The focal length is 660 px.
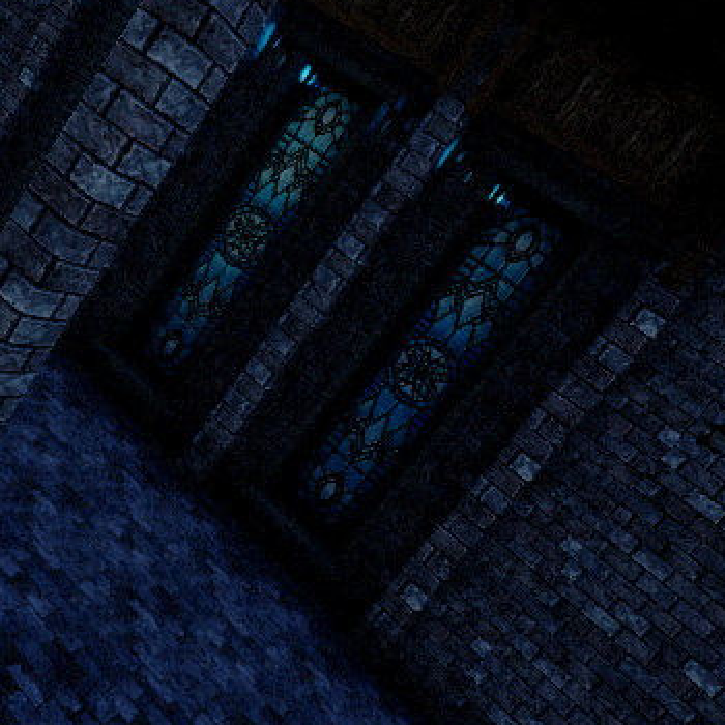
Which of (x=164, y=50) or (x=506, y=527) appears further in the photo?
(x=506, y=527)

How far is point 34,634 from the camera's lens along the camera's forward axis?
488 centimetres

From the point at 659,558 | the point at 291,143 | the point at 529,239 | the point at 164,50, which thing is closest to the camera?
the point at 164,50

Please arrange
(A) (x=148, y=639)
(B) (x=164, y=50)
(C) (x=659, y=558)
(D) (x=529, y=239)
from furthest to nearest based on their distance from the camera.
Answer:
(D) (x=529, y=239), (C) (x=659, y=558), (A) (x=148, y=639), (B) (x=164, y=50)

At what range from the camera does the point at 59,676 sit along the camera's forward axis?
4.74 meters

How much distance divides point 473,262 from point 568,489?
2784mm

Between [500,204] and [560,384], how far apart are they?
227 centimetres

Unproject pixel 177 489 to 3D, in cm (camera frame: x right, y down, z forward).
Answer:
(-240, 162, 828)

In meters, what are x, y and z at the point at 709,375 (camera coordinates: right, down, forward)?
(3.38, 0.11, 7.21)

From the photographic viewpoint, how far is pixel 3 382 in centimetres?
386

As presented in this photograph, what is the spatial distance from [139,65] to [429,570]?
6.18 meters

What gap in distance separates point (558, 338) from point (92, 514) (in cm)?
538

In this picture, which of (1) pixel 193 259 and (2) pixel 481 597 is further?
(1) pixel 193 259

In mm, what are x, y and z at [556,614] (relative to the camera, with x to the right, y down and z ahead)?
(1972, 2636, 7515)

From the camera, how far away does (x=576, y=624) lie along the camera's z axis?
24.5ft

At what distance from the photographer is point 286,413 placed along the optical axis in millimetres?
8513

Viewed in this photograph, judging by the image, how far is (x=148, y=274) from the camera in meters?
9.07

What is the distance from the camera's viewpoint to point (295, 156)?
8802mm

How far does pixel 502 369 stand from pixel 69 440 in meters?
5.11

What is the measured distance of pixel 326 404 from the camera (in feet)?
27.4

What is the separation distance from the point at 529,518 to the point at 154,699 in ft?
14.0

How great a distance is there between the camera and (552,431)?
24.6 feet

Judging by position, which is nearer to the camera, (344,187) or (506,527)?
(506,527)
